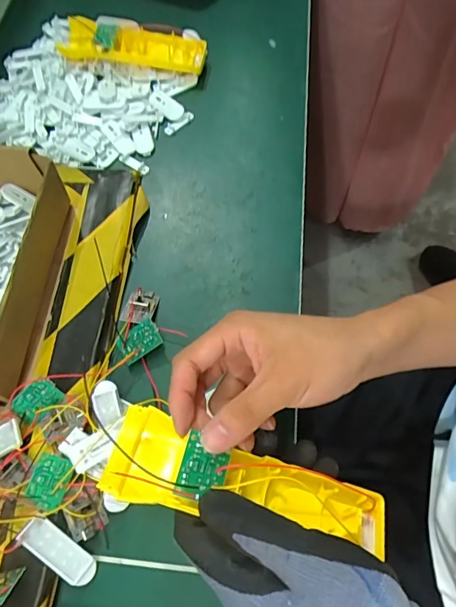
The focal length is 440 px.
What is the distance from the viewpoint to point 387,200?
110.7 cm

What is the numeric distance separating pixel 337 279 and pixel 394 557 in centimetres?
89.0

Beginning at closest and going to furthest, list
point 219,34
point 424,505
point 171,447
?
point 171,447 → point 424,505 → point 219,34

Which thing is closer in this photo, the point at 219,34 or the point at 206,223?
the point at 206,223

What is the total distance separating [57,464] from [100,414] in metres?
0.05

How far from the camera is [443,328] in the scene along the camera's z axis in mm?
307

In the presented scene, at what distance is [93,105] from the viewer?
46.8cm

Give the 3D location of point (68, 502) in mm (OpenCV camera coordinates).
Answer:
(-113, 140, 309)

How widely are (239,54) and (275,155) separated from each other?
6.23 inches

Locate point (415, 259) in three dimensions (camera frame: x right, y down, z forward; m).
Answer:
(0.526, -0.125, 1.227)

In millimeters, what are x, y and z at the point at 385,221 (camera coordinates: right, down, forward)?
(420, -219, 1172)

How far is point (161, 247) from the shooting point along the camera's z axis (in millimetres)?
411

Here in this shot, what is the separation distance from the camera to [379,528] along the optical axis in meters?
0.26

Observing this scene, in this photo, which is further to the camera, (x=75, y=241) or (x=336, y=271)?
(x=336, y=271)

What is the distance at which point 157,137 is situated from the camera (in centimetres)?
46.5

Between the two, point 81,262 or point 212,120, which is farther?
point 212,120

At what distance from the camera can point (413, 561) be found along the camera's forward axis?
370mm

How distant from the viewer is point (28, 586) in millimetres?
297

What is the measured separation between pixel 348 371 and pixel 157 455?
0.402 ft

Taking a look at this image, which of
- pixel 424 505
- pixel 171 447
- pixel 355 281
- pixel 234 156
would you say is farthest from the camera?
pixel 355 281

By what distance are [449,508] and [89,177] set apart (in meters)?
0.44

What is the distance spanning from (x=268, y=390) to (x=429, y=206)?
4.145ft

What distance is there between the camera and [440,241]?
1.26 meters
